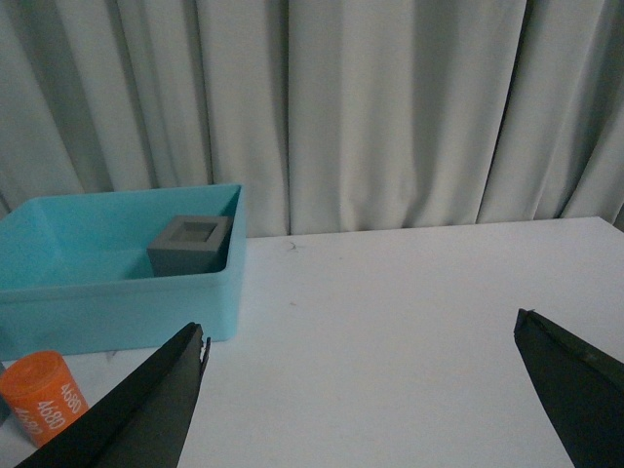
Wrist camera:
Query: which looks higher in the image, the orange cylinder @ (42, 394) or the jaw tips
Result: The jaw tips
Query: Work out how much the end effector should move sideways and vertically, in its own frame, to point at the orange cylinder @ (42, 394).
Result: Left by 229 millimetres and down by 197 millimetres
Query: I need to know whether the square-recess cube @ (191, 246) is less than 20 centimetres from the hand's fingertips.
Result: No
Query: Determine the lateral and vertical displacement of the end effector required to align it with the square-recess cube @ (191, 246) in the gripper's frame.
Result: Left by 158 millimetres and down by 177 millimetres
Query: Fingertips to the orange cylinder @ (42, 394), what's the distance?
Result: 329 millimetres
